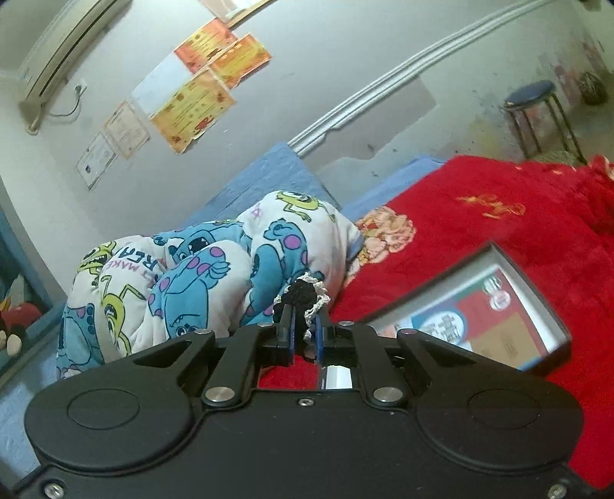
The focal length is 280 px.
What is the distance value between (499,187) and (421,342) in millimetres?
593

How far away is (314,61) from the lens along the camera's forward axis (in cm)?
114.3

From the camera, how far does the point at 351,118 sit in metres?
1.22

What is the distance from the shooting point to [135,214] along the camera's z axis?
133.2 cm

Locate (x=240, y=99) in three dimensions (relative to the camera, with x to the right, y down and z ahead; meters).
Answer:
(-0.303, -0.658, 1.191)

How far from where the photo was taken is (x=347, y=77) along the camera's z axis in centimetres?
116.8

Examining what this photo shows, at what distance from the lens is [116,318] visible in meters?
0.52

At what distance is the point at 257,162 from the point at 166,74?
0.68 m

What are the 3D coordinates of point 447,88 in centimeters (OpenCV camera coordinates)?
(71.2, -77.1, 116.5)

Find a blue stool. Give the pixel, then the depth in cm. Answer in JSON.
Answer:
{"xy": [531, 96], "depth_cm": 80.8}

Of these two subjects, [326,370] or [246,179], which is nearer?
[326,370]

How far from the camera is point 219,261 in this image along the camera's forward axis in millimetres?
631

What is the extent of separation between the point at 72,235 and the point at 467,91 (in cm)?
224.9

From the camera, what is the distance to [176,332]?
0.53 metres

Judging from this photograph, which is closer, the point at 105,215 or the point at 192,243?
the point at 192,243

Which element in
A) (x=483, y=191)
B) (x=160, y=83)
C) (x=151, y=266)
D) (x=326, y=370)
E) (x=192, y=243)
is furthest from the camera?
(x=160, y=83)

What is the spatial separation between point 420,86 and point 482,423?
1.48 m

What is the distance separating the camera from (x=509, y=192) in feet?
1.53

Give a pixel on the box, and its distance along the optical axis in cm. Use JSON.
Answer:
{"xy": [537, 295], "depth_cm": 24.5}
